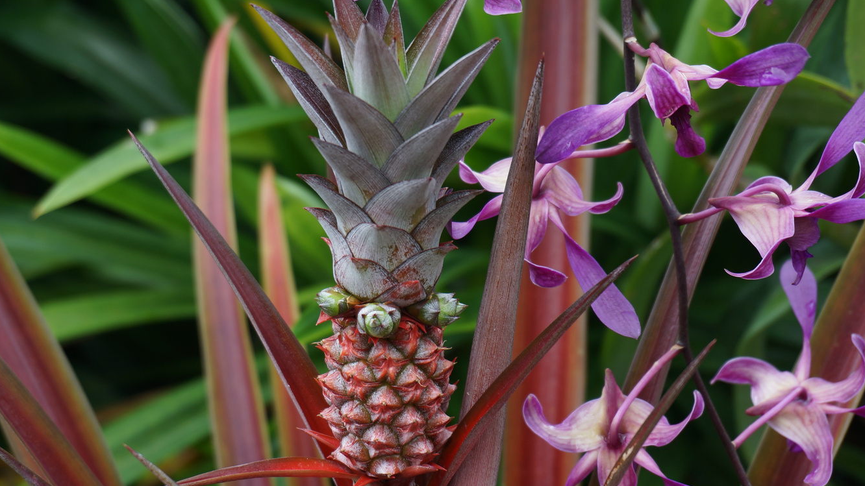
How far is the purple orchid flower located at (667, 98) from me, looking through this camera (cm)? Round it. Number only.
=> 24
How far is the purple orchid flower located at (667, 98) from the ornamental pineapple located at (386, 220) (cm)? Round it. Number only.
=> 9
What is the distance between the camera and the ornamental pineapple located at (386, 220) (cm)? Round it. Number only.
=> 26
